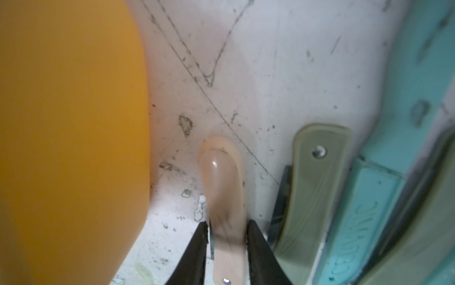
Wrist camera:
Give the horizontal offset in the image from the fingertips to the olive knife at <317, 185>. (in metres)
Around 0.042m right.
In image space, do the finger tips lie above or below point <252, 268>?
The finger tips appear above point <252, 268> in the image.
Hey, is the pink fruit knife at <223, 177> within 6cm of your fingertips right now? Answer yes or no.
yes
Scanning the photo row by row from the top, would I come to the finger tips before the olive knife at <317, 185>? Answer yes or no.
No.
